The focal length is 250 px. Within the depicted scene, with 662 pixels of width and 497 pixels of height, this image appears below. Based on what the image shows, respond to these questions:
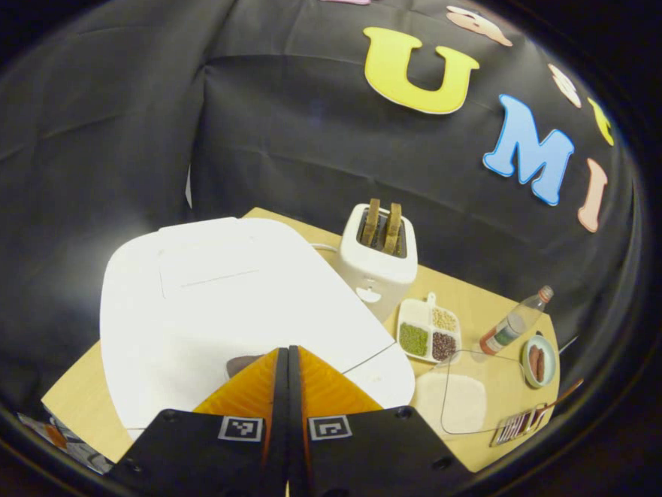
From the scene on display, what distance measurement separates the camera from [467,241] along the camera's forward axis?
0.733m

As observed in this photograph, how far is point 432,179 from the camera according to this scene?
650mm

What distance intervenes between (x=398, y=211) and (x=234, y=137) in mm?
599

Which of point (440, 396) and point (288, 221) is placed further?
point (288, 221)

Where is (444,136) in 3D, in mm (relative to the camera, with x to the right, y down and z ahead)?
(347, -358, 571)

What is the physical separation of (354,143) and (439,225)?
393 mm

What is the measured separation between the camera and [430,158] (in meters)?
0.616

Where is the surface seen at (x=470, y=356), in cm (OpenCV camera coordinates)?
(34.7, 28.0, 44.6)

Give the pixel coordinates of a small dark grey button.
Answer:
(242,364)

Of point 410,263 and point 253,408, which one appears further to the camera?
point 410,263

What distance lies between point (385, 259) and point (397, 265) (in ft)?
0.077

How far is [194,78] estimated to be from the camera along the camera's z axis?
1.622 feet

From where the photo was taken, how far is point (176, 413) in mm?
55

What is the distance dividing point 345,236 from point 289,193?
0.398 m

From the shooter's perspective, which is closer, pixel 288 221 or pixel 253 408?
pixel 253 408

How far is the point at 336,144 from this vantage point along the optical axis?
64.5 centimetres

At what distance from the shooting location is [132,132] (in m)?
0.432

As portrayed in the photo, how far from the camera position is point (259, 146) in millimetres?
680
